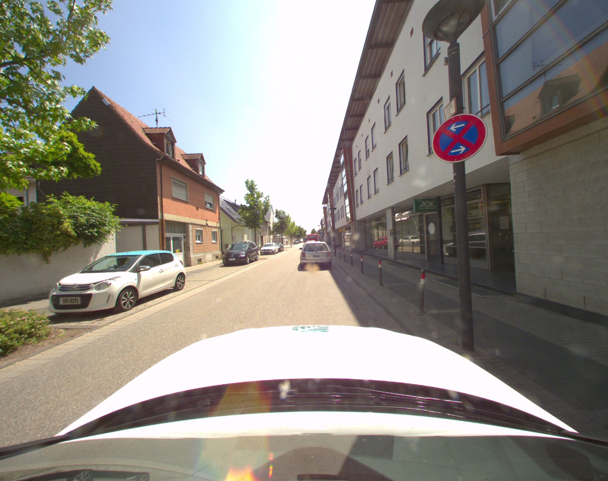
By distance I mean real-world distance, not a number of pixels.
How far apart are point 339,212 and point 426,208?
24013 millimetres

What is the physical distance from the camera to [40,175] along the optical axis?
15.9 ft

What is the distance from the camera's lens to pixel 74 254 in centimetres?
901

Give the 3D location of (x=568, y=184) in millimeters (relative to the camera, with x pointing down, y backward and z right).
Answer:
(-899, -3667, 4281)

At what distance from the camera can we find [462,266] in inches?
337

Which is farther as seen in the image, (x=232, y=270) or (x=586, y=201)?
(x=232, y=270)

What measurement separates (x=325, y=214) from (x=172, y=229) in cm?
4821

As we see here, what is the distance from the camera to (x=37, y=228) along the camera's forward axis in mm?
7494

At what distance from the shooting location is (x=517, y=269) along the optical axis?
4715 millimetres

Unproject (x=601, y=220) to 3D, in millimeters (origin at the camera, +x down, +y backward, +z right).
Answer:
(-279, -3274, 4296)

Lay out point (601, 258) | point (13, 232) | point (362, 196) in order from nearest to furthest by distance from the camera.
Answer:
point (601, 258), point (13, 232), point (362, 196)

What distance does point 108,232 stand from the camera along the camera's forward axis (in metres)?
9.56

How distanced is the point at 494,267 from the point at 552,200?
4468 millimetres

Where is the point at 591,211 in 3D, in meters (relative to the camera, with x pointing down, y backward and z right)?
(-0.43, -3.39, 4.30)

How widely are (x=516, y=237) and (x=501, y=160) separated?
1815mm

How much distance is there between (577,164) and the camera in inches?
138

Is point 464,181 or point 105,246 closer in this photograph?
point 464,181

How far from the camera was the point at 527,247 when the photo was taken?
448 centimetres

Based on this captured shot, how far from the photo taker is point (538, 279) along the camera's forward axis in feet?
14.0

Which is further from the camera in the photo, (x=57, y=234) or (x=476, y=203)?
(x=476, y=203)

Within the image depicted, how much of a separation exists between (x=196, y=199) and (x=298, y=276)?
44.1ft

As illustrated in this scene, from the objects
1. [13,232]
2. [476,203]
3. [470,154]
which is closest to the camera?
[470,154]

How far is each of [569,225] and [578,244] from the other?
0.32 m
